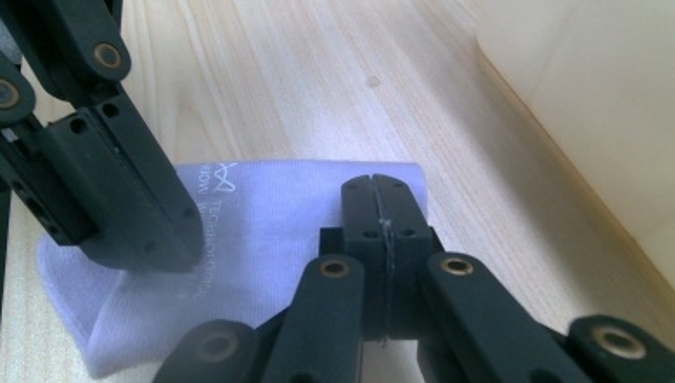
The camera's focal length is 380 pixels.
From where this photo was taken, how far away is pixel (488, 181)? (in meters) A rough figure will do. 0.13
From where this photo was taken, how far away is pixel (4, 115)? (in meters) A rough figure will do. 0.06
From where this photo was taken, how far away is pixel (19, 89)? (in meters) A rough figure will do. 0.07
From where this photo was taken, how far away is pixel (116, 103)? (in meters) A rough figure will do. 0.08
